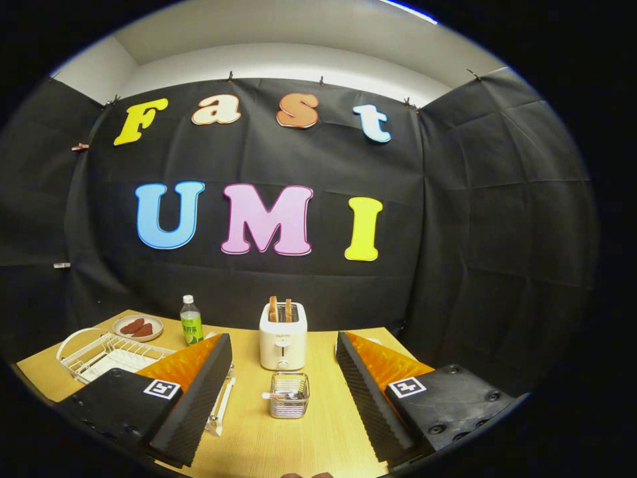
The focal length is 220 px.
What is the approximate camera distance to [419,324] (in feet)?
3.05

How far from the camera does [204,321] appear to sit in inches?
28.83

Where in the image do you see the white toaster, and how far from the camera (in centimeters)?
(283,344), 44.3 centimeters

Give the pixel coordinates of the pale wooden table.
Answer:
[322,431]

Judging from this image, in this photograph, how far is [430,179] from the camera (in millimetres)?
1020

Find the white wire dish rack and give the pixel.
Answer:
[107,354]

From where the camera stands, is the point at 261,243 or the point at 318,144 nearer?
the point at 261,243

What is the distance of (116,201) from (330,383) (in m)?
1.13

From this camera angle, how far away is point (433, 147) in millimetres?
999

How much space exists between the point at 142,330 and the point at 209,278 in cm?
35.2

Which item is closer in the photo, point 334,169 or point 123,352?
point 123,352

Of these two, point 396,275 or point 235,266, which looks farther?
point 396,275

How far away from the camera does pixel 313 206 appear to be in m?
0.85

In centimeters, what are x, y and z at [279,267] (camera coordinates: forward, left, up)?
(80.5, 14.8, -12.2)

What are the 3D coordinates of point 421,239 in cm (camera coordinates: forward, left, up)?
(99.7, -51.5, 0.3)

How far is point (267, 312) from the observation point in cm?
55.8

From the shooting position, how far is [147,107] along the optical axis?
25.68 inches

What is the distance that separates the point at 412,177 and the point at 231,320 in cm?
112.2

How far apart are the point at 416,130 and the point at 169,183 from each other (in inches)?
51.67

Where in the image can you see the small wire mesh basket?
[288,395]

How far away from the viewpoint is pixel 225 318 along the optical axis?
0.75m
